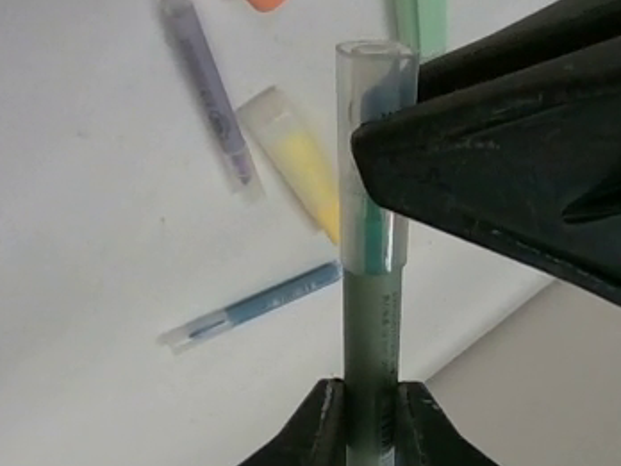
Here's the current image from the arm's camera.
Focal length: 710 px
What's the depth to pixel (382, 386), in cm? 13.5 centimetres
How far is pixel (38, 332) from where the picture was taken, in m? 0.363 metres
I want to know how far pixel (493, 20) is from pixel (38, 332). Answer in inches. 11.1 inches
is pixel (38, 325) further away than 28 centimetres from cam yes
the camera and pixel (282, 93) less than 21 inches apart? yes
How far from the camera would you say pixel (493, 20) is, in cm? 36.7 centimetres
